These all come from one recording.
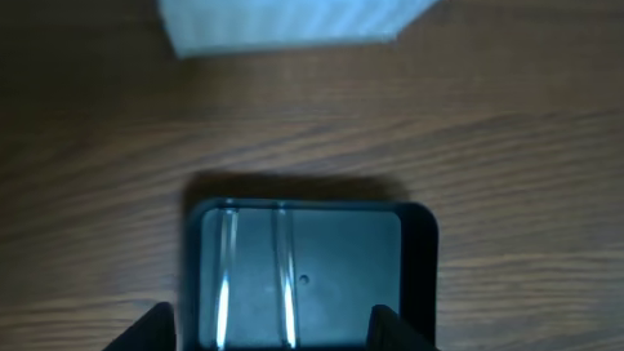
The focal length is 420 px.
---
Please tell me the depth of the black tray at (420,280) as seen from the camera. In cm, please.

About 33.1 cm from the camera.

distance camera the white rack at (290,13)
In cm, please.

Close to 28.9 cm.

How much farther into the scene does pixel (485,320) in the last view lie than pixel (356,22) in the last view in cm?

It's 5.0 cm deeper.

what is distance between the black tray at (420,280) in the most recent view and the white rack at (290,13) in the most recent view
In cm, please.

I get 22.0 cm.

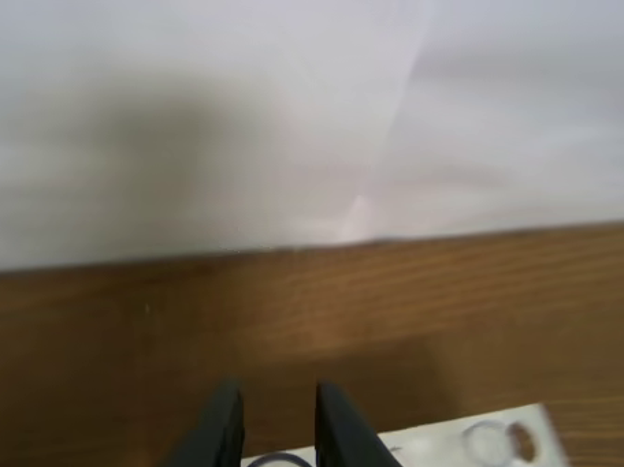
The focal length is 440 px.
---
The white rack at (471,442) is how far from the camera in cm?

20.5 cm.

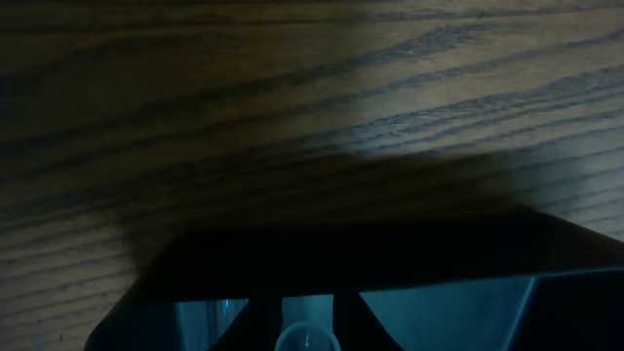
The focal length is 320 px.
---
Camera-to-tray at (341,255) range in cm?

It's roughly 10.1 cm from the lens.

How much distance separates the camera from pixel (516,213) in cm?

Looks like 13.6 cm.

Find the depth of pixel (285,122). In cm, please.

Roughly 10.6 cm.

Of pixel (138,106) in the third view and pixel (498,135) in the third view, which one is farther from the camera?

That's pixel (498,135) in the third view.

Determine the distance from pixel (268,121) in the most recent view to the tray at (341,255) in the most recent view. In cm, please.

Somewhere around 5.0 cm.

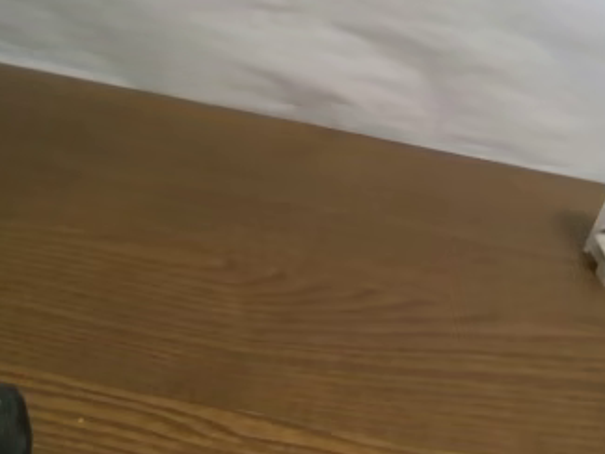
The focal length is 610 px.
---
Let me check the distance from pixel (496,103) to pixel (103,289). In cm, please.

~41.9 cm

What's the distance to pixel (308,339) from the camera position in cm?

Approximately 36.5 cm.

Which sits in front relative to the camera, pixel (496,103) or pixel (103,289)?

Closer: pixel (103,289)

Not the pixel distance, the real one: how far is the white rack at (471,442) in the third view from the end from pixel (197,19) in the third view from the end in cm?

I get 22.1 cm.

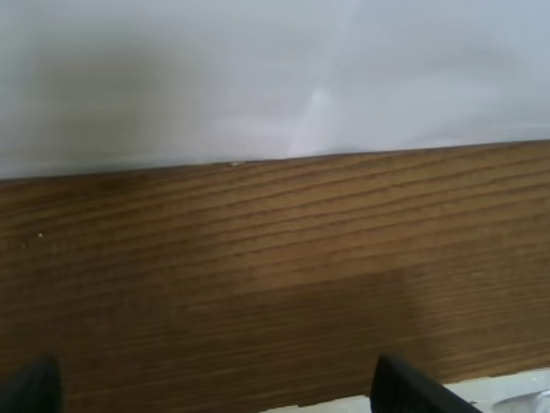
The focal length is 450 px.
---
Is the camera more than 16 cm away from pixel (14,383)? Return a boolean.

False

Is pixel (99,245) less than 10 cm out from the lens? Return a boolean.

False

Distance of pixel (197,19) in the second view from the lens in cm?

About 18.2 cm from the camera.

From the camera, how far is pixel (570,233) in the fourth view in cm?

Approximately 52.0 cm.

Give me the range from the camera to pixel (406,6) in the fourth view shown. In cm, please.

56.1 cm.

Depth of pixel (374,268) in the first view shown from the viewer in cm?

Maybe 34.7 cm.

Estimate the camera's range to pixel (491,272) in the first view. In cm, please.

37.5 cm or so.

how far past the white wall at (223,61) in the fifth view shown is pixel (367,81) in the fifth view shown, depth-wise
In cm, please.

Close to 3.5 cm.

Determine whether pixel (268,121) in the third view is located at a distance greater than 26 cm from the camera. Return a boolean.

False

